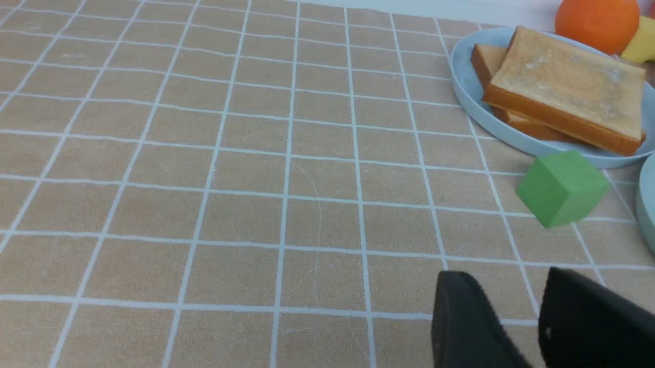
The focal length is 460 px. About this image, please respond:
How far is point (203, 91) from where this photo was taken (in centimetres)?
34.9

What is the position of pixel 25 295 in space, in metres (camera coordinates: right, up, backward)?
(-0.147, -0.051, -0.223)

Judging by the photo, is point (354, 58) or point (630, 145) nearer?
point (630, 145)

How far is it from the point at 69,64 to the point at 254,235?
0.211 m

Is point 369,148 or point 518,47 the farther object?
point 518,47

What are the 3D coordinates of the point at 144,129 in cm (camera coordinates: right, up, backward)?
(-12.5, 4.1, -31.2)

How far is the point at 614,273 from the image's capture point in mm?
283

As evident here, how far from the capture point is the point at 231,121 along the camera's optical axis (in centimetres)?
33.1

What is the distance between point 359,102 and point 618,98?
20.1 centimetres

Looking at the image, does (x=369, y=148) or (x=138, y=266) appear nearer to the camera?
(x=138, y=266)

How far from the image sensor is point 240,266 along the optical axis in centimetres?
25.0

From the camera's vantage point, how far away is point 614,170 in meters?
0.352

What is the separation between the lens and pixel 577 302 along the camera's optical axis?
100mm

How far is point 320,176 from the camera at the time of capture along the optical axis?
30.6 centimetres

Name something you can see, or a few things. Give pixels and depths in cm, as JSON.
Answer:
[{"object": "toast", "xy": [567, 87], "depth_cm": 36.2}]

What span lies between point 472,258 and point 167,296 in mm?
173

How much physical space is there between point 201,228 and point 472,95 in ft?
0.843

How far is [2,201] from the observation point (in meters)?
0.257
